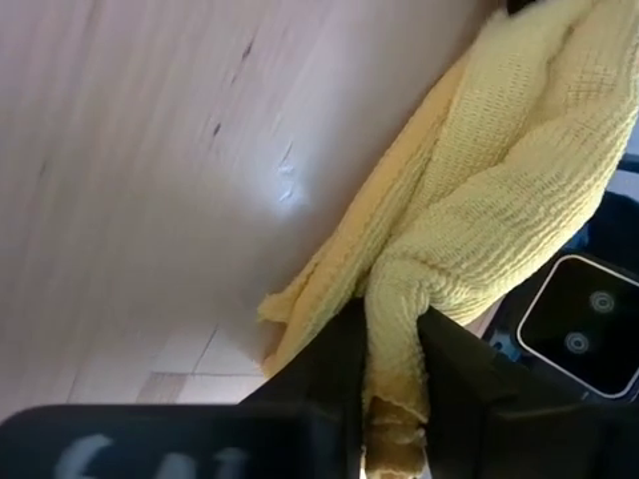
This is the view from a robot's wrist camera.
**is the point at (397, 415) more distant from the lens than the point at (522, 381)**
yes

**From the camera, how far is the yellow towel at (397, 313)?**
93 mm

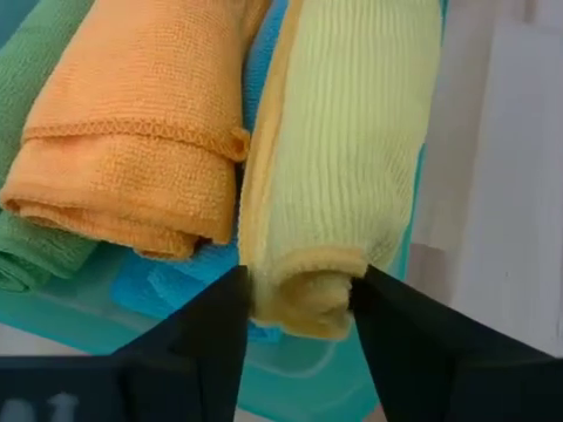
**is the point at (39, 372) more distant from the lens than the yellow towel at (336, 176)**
no

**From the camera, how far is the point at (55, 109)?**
128 mm

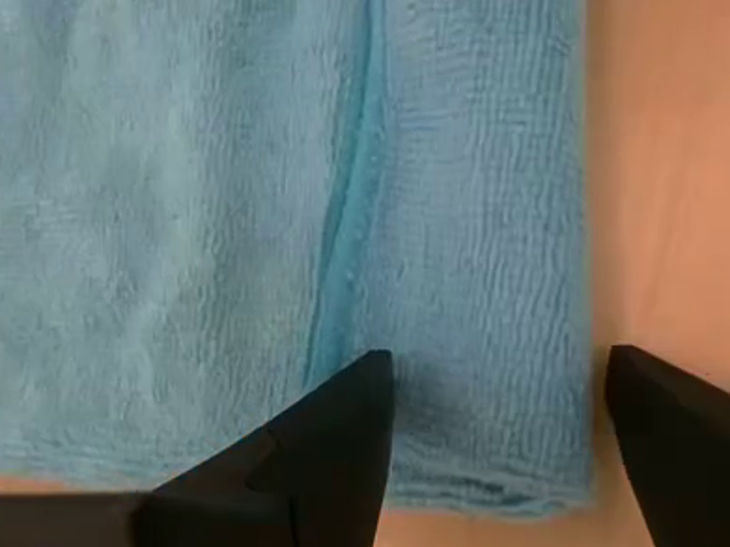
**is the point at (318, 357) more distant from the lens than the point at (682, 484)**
yes

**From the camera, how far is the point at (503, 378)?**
112 mm

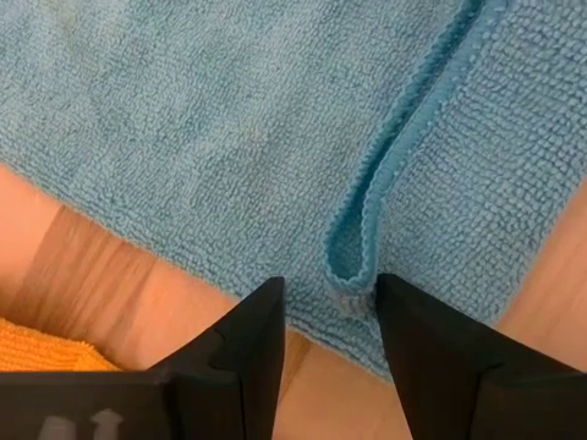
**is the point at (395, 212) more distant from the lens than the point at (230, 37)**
no

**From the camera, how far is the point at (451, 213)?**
112 mm

